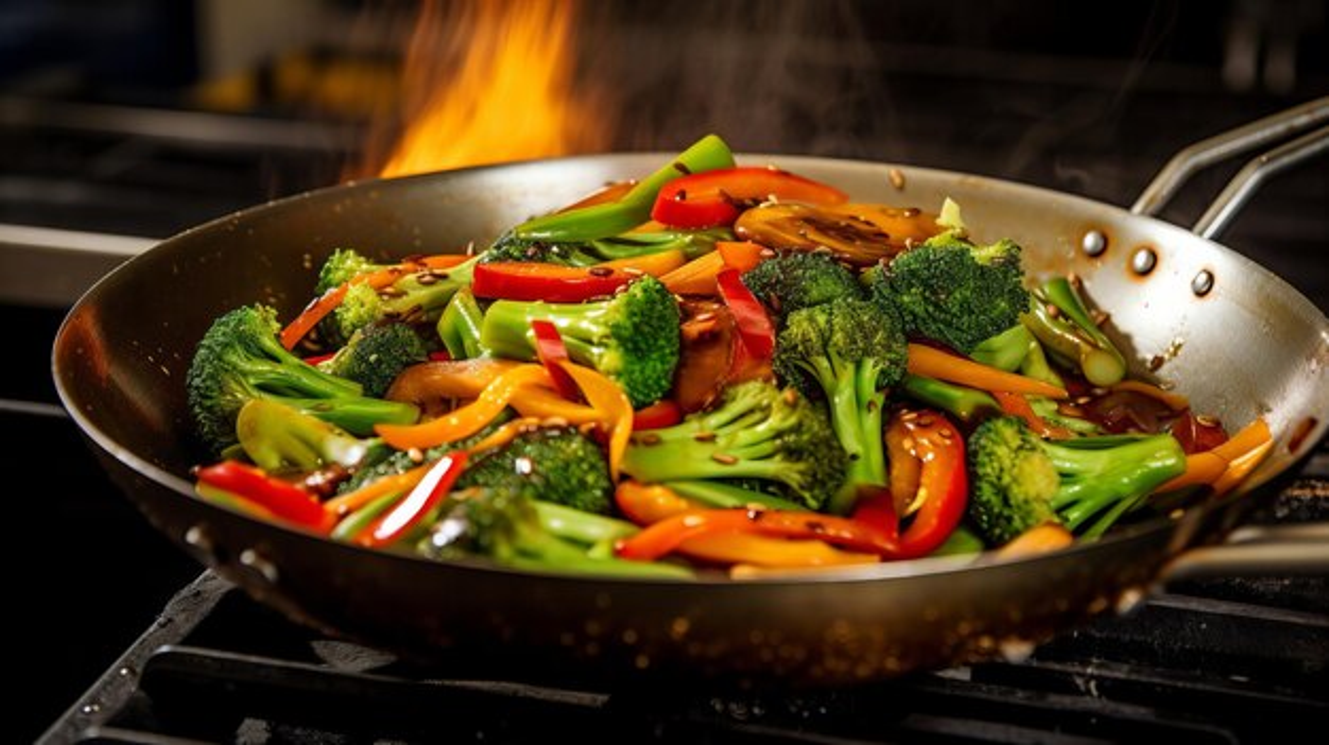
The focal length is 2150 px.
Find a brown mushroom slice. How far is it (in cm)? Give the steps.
Location: (837, 228)
Edge pixels: (735, 226), (937, 232)
Size in the image = sqrt((937 - 735)^2 + (232 - 226)^2) = 202 px
Real size ≈ 5.4 cm
Distance = focal length * real size / size in the image = 2150 * 5.4 / 202 = 57.5 cm
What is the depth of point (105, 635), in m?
0.711
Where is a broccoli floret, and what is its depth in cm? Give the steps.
Location: (523, 538)
Edge pixels: (440, 518), (691, 576)
Size in the image = sqrt((691 - 440)^2 + (576 - 518)^2) = 258 px
Real size ≈ 5.4 cm
Distance = focal length * real size / size in the image = 2150 * 5.4 / 258 = 45.0 cm
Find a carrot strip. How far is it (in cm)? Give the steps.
Location: (364, 279)
Edge pixels: (281, 334), (465, 255)
Size in the image = sqrt((465 - 281)^2 + (334 - 255)^2) = 200 px
Real size ≈ 5.5 cm
Distance = focal length * real size / size in the image = 2150 * 5.5 / 200 = 59.1 cm
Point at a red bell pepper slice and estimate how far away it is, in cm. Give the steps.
Location: (752, 523)
Edge pixels: (618, 542), (894, 542)
Size in the image = 894 - 618 = 276 px
Real size ≈ 6.1 cm
Distance = focal length * real size / size in the image = 2150 * 6.1 / 276 = 47.5 cm
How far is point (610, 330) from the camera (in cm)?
50.9
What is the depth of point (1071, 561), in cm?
43.3
